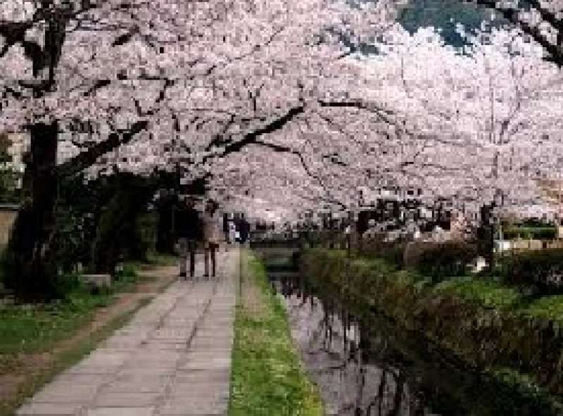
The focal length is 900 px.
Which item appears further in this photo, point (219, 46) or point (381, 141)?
point (381, 141)

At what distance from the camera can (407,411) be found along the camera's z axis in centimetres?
1455

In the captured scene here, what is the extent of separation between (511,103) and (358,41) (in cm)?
585

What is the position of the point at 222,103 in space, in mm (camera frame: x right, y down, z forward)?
(-1352, -2413, 20609)

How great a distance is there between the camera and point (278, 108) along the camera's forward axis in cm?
2052

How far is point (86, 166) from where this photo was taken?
1798cm

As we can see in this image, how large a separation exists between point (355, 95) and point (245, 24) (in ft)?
11.6

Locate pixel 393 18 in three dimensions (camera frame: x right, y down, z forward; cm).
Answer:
(256, -432, 2042)

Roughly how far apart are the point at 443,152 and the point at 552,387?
37.7 ft

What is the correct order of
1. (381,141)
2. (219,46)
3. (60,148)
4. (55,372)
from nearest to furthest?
(55,372)
(219,46)
(381,141)
(60,148)

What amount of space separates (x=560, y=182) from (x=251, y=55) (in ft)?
41.1

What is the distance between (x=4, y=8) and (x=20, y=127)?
8.12 ft

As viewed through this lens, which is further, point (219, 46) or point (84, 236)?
point (84, 236)

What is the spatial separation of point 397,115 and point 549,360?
7166 mm

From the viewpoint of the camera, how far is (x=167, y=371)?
10797 mm

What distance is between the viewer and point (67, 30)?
17.2 m

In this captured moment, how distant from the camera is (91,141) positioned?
2623cm

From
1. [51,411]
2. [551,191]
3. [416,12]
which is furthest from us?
[416,12]

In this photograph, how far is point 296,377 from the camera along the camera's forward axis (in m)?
11.8

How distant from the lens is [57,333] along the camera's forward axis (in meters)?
14.5

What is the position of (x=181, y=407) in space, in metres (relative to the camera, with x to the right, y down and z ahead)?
(-0.95, 1.91, 8.58)

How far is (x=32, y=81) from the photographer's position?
17641 millimetres

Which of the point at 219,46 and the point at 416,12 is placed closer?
the point at 219,46
